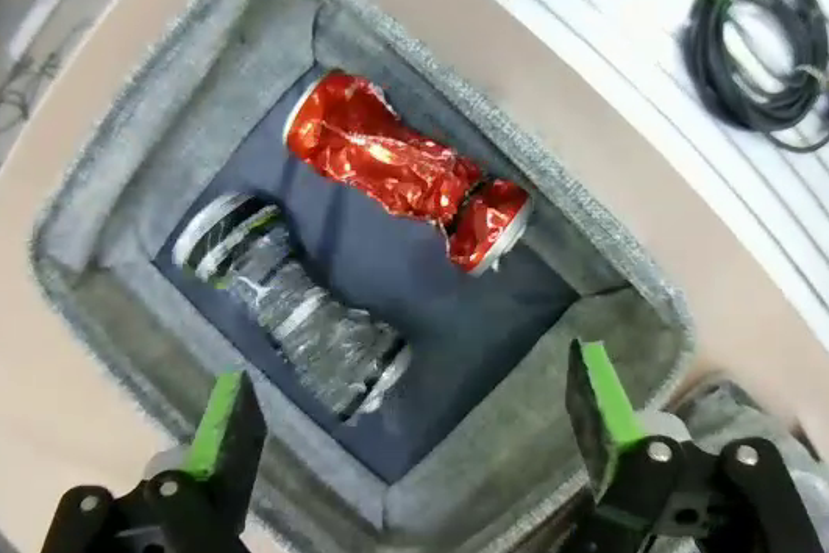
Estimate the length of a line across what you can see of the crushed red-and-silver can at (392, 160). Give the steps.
Physical size ≈ 12.3 cm
Edges: (302, 97), (513, 245)
Size in the image = √((513 - 302)² + (245 - 97)²) = 258 px
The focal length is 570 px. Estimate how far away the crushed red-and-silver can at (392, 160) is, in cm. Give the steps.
Distance from the camera = focal length × physical size / size in the image = 570 × 12.3 / 258 = 27.2 cm
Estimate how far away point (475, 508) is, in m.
0.292
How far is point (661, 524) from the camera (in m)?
0.087
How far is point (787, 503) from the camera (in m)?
0.069
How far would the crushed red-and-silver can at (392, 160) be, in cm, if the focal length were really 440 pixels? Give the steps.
Distance from the camera = focal length × physical size / size in the image = 440 × 12.3 / 258 = 21.0 cm
